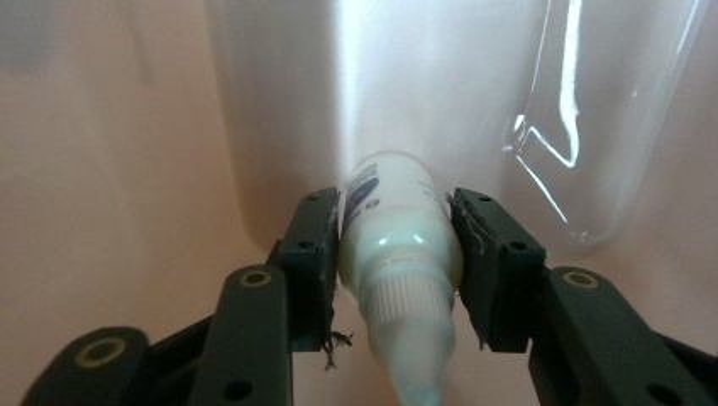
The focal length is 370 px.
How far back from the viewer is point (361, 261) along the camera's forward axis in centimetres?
7.7

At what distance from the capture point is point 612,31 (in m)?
0.106

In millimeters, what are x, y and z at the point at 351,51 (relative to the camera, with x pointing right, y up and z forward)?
(-2, 46, 112)

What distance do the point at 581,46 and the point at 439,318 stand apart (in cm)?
9.6

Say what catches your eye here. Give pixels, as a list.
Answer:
- clear plastic divider [585, 127]

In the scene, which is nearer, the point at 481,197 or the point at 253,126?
the point at 481,197

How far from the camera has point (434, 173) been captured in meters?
0.130

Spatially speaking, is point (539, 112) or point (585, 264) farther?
point (585, 264)

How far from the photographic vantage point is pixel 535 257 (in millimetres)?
71

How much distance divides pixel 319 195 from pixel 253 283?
3.4cm

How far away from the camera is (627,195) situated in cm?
12.9

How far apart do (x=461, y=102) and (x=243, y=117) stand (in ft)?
0.235

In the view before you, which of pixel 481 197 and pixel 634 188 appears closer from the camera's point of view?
pixel 481 197

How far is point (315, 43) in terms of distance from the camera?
4.37 inches

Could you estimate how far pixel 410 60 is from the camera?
4.42 inches

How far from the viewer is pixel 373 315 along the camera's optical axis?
67 millimetres

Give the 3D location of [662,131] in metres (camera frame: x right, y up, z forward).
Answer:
(0.097, 0.023, 0.117)

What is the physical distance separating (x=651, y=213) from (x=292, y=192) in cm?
12.5
